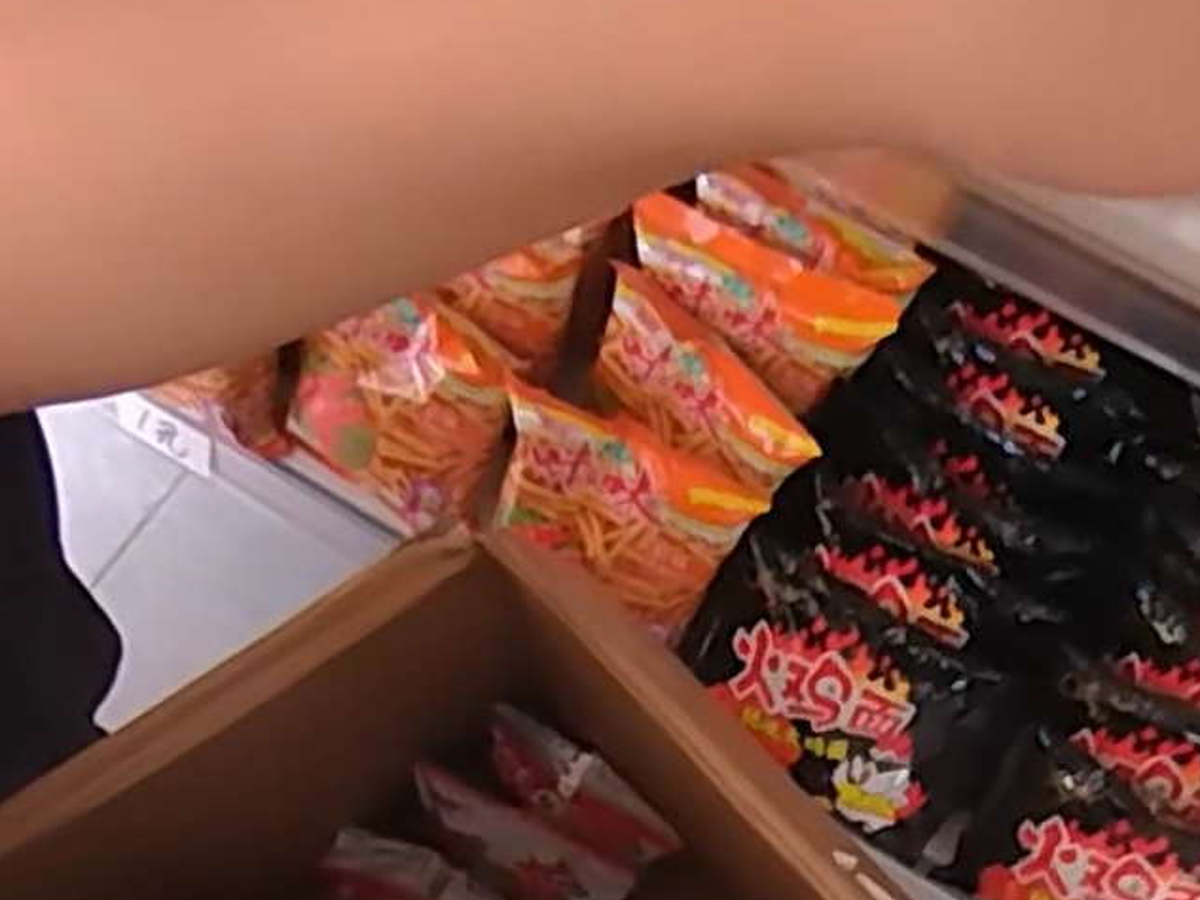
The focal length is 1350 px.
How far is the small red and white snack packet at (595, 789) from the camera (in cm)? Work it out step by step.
Opposite edges: (488, 734), (678, 851)
Actual size: about 12.3 cm
Apparent size = sqrt((678 - 488)^2 + (851 - 734)^2) = 223 px
Distance from the camera = focal length * actual size / apparent size = 1350 * 12.3 / 223 = 74.5 cm
